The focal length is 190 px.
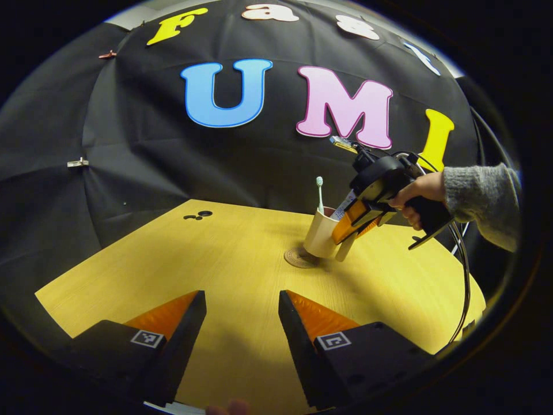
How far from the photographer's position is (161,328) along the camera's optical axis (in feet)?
0.237

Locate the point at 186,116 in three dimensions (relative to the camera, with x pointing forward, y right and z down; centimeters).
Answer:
(53.4, -31.0, -38.0)

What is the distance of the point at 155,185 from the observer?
654 millimetres

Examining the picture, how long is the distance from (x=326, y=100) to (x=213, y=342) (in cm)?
74.5

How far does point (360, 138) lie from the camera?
56.6 centimetres

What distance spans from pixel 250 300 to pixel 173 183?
0.645 m

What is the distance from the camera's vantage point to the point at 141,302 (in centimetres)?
21.3

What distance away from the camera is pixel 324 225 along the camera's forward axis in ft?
1.249

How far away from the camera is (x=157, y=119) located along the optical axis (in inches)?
20.82

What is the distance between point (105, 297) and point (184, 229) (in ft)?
1.114

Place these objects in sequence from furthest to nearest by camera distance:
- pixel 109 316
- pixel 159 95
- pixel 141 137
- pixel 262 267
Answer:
pixel 141 137 → pixel 159 95 → pixel 262 267 → pixel 109 316

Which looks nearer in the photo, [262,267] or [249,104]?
[262,267]

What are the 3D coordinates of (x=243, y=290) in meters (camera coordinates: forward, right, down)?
(0.308, -0.055, 0.175)

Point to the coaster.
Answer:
(296, 260)

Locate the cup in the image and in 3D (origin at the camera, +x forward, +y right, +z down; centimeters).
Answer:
(319, 234), at (38.7, 9.5, 6.4)

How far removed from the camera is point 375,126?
0.538 metres

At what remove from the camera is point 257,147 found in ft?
2.012

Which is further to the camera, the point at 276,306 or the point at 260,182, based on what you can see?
the point at 260,182

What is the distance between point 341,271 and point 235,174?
53.1cm
